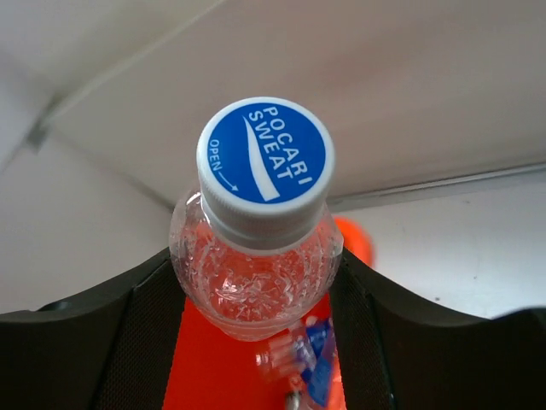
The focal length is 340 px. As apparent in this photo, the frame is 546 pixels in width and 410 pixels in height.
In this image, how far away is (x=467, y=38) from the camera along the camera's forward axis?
1.455 ft

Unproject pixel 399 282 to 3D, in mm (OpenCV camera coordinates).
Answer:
(250, 142, 657)

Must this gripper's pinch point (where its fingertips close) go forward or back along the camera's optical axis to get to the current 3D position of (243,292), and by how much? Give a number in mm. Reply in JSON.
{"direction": "back", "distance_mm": 45}

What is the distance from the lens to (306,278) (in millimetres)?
107

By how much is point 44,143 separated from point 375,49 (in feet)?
2.50

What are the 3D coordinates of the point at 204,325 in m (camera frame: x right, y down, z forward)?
(-0.102, 0.171, 0.492)

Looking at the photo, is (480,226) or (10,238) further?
(10,238)

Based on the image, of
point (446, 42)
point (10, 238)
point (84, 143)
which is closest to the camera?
point (446, 42)

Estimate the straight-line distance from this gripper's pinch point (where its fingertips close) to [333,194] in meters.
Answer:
0.71

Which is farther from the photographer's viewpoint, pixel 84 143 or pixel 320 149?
pixel 84 143

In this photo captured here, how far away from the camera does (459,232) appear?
2.110ft

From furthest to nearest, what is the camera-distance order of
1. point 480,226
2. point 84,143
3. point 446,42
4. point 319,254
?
1. point 84,143
2. point 480,226
3. point 446,42
4. point 319,254

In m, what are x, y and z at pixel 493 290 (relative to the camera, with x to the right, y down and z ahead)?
(0.376, 0.138, 0.565)

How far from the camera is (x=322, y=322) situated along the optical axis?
557 millimetres

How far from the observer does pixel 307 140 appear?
0.08 meters

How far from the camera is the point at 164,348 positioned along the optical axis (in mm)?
112

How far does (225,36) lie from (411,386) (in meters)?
0.55

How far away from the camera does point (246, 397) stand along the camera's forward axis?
0.55 m

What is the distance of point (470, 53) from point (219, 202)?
52.5cm

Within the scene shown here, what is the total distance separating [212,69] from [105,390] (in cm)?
58.3

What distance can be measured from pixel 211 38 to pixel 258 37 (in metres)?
0.08

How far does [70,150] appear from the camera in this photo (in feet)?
2.75

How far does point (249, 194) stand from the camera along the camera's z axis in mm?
76

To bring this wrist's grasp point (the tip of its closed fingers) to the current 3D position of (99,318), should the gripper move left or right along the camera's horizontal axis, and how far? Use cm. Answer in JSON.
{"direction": "left", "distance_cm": 3.1}

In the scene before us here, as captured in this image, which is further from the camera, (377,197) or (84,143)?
(84,143)

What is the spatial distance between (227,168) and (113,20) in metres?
0.61

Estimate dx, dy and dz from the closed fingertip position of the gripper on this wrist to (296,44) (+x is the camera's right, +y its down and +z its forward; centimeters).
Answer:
(4.1, -26.7, 35.4)
